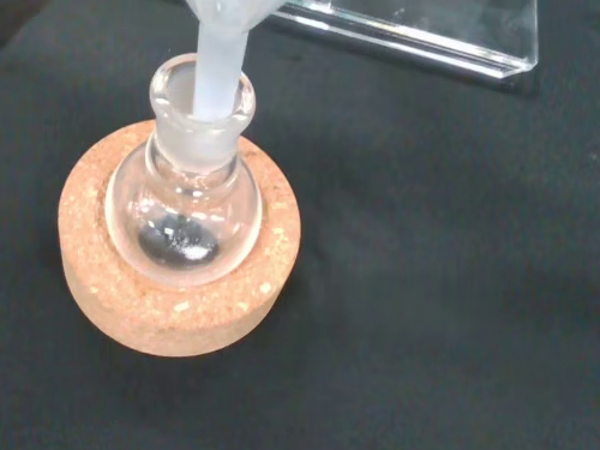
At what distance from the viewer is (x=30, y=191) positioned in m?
0.259

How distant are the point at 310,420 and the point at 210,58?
0.130 meters

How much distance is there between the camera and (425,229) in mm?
291

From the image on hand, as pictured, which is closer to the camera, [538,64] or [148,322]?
[148,322]

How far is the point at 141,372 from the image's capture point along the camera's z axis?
237 millimetres

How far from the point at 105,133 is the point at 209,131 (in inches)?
4.13

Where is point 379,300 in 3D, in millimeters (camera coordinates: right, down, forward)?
(29, 28, 271)

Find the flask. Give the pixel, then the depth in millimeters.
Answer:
(187, 205), 215 millimeters

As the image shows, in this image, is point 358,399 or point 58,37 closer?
point 358,399

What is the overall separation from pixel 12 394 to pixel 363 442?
0.114 metres

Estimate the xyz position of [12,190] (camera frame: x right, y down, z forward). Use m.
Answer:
(-0.101, -0.012, 0.257)

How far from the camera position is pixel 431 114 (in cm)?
32.0

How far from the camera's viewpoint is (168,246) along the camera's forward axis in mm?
222

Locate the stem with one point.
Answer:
[216, 43]

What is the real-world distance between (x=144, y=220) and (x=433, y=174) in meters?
0.134

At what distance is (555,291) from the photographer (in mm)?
291

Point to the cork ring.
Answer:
(175, 307)

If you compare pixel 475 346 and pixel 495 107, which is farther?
pixel 495 107

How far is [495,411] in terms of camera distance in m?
0.261

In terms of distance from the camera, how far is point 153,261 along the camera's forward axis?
0.223 meters
